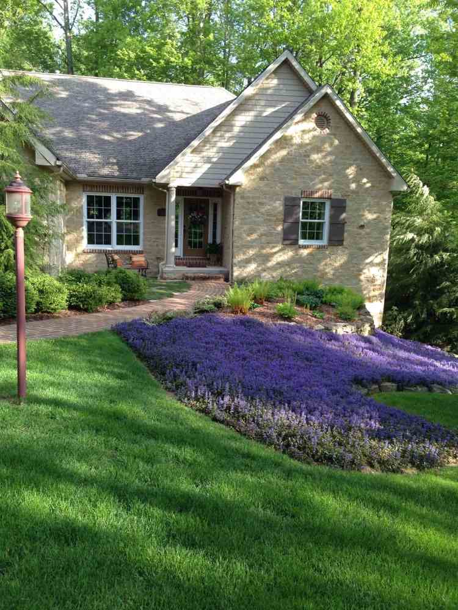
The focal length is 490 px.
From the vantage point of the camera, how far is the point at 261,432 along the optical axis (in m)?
5.54

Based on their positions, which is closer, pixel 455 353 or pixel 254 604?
pixel 254 604

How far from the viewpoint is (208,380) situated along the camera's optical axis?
6785 mm

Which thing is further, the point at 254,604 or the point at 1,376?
the point at 1,376

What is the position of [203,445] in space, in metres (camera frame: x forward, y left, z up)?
(4.98, 0.26, -1.42)

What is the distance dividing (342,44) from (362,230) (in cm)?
1322

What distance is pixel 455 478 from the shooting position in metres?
5.20

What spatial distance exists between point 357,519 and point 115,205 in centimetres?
1523

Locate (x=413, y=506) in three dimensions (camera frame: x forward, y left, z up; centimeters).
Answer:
(426, -159, -175)

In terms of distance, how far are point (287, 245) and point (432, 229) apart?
20.0ft

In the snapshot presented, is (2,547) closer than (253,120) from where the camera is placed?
Yes

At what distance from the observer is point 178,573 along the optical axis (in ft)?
10.1

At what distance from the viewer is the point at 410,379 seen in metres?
8.73

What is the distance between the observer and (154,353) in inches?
312

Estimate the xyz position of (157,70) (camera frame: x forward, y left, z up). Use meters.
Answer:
(29.31, 4.23, 13.97)

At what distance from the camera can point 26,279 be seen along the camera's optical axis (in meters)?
10.5

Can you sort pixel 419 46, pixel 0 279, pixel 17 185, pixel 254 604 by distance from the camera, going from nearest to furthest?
pixel 254 604 < pixel 17 185 < pixel 0 279 < pixel 419 46

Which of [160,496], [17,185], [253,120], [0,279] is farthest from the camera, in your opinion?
[253,120]

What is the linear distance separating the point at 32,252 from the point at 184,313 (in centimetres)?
430

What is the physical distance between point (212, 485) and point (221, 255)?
1459 centimetres

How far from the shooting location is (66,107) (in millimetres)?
19203

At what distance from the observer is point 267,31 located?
1041 inches

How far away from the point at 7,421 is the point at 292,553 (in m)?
3.22
